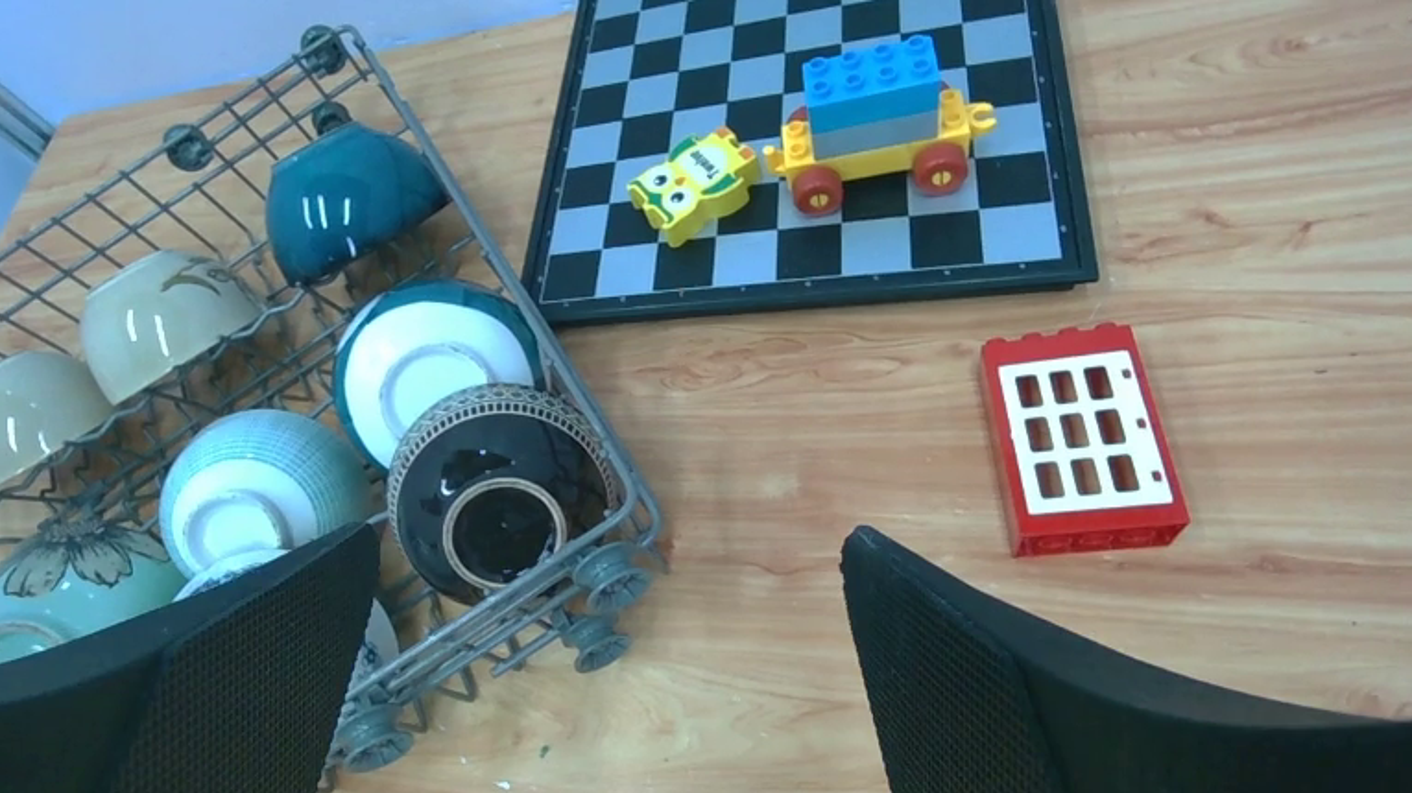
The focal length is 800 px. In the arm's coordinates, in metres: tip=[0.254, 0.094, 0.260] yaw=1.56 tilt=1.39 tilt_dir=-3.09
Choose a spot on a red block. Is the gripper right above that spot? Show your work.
Red block: at (1082, 437)
Going straight down, the gripper lands at: (794, 738)
Gap right in the picture ~ 0.139 m
Gap up in the picture ~ 0.112 m
Picture right, in the arm's axes = (cos(yaw), sin(yaw)) = (cos(1.56), sin(1.56)) = (0.011, 1.000)
Picture up, in the arm's axes = (-sin(yaw), cos(yaw)) = (-1.000, 0.011)
Move = gap right * picture right + gap up * picture up = 0.139 * (0.011, 1.000) + 0.112 * (-1.000, 0.011) = (-0.110, 0.140) m
New position = tip + move = (0.254, 0.094) + (-0.110, 0.140) = (0.144, 0.234) m
Distance to move = sqrt((-0.110)**2 + 0.140**2) = 0.178 m
Lined up (within 0.02 m)? 0.178 >= 0.02, so no
